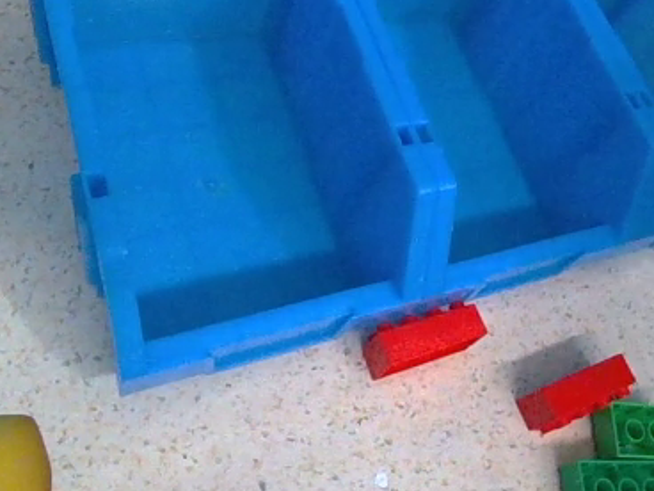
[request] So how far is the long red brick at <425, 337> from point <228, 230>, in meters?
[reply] 0.129
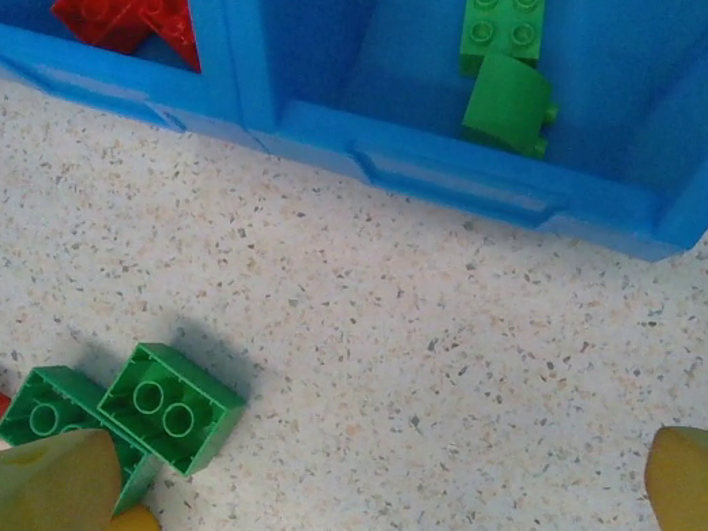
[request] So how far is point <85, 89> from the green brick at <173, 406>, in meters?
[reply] 0.133
